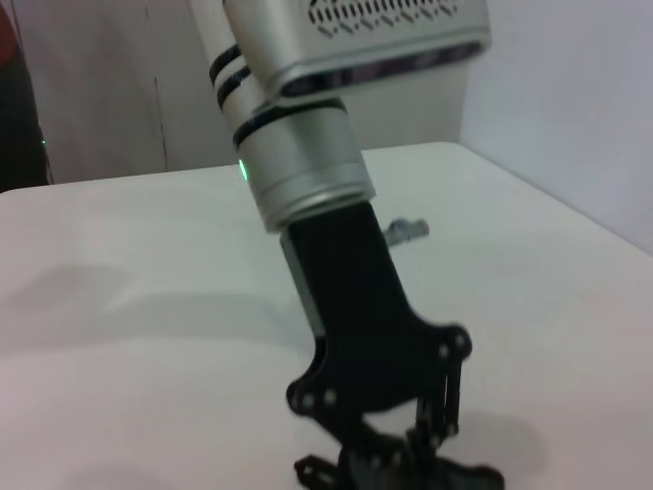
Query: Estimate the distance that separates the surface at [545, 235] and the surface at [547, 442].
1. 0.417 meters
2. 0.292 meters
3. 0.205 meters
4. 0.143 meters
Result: 2
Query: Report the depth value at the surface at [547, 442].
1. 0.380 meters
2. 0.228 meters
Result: 1
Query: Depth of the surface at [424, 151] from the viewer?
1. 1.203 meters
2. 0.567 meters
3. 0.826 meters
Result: 3
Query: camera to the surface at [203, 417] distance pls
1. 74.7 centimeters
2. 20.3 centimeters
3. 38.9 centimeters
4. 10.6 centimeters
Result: 3
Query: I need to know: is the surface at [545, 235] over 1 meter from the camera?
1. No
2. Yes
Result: 1
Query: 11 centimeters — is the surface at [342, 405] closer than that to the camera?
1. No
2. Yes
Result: 1
